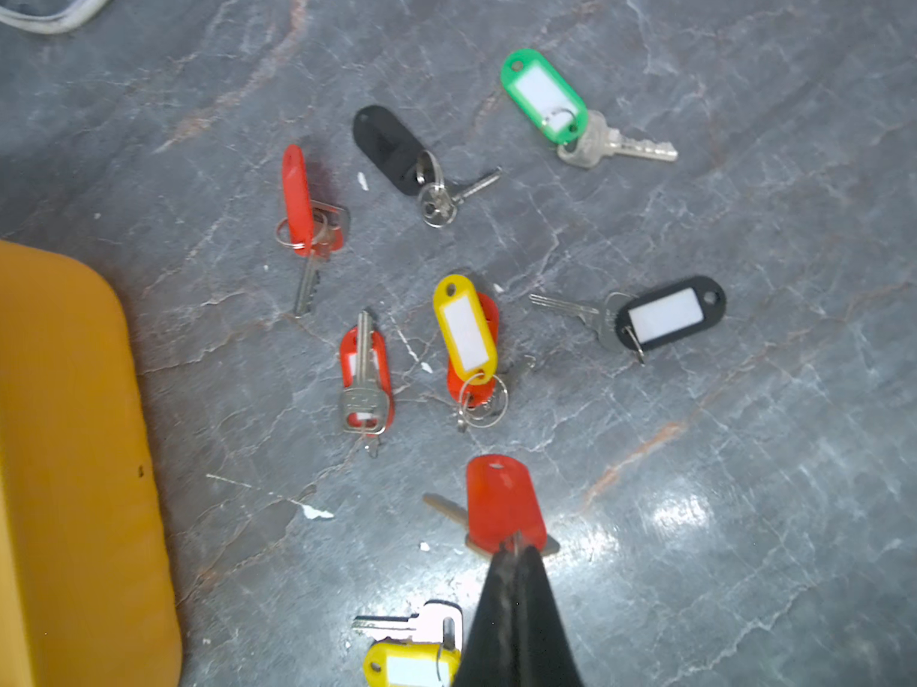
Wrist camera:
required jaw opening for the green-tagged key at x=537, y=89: 2.2 centimetres
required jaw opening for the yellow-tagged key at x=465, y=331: 2.1 centimetres
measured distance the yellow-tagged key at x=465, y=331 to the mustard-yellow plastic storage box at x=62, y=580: 16.4 centimetres
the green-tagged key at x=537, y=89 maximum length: 5.0 centimetres
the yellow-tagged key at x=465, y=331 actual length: 4.9 centimetres
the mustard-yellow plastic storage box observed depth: 14.1 centimetres
